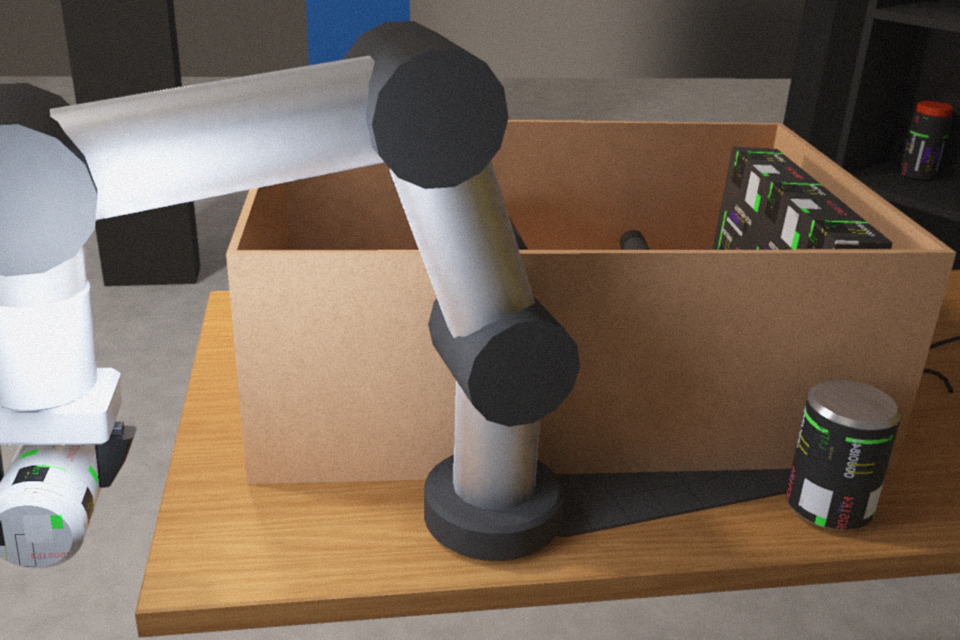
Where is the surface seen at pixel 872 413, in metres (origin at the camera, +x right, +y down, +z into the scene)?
(0.317, 0.076, 0.781)

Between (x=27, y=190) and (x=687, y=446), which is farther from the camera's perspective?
(x=687, y=446)

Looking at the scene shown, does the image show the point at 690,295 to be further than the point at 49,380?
Yes

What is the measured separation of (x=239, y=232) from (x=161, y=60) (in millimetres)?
1967

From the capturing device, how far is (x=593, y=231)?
3.938 ft

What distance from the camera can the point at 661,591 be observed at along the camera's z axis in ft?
2.553

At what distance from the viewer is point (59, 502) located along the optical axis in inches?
24.17

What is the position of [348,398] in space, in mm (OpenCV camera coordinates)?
(-112, 67, 821)

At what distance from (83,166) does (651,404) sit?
1.686 ft

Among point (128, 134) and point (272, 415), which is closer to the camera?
point (128, 134)

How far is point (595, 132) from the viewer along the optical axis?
1.143 metres

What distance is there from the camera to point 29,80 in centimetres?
494.0

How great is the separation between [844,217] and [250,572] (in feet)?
1.989

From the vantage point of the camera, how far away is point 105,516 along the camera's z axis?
1.888m

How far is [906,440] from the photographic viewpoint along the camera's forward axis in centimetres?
95.3

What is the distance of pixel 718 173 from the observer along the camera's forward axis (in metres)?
1.180

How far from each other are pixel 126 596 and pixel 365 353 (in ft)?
3.718
